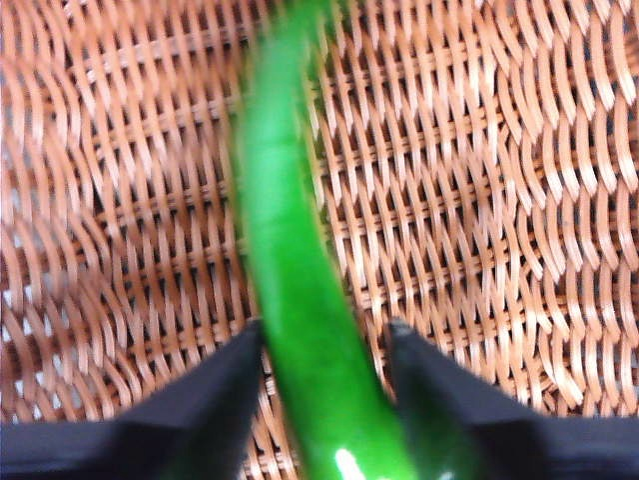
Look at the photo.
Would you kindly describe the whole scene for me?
A brown woven wicker surface fills the background. A long, glossy green object with a curved shape runs from the top of the view to the bottom, and it looks somewhat blurred. Two dark gripper fingers reach in from the lower left and lower right, on either side of it.
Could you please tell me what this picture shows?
It shows a long, curved, shiny green object between dark gripper fingers, in front of a brown woven wicker surface.
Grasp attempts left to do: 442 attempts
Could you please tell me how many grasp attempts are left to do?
442 attempts
Depth of the spot at pixel [344, 435] from the viewer?
4.6 inches
At what distance from the camera does the spot at pixel [6, 165] appear?
5.9 inches
As seen in the photo, which lies farther from the camera: the pepper seen at [295, 300] or the spot at pixel [594, 180]?
the spot at pixel [594, 180]
Along the viewing direction, how far away is the spot at pixel [573, 105]?
6.1 inches
